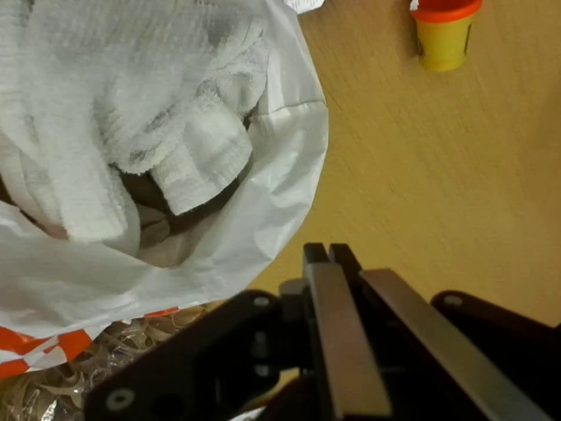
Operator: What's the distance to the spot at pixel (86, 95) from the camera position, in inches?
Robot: 7.9 in
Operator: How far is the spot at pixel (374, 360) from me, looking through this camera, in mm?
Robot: 90 mm
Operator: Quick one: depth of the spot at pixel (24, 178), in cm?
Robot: 22.1 cm
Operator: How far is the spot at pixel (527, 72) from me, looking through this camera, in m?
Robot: 0.450 m
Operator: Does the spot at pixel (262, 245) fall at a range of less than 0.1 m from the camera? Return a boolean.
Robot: false
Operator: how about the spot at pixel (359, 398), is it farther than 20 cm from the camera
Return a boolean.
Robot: false
